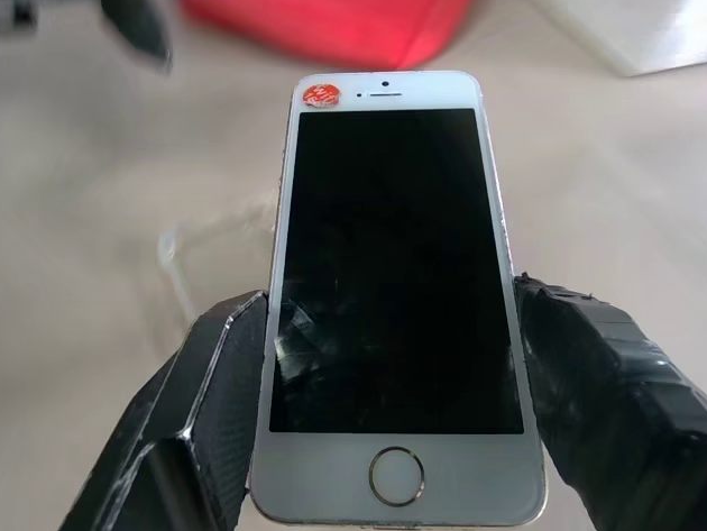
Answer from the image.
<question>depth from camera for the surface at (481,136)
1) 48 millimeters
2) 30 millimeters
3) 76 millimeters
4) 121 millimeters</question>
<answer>4)</answer>
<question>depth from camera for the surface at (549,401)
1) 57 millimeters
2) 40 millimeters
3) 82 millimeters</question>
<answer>3)</answer>
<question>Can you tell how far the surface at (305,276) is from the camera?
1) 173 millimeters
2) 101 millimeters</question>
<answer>2)</answer>
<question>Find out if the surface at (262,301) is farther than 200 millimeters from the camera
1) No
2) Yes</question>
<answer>1)</answer>
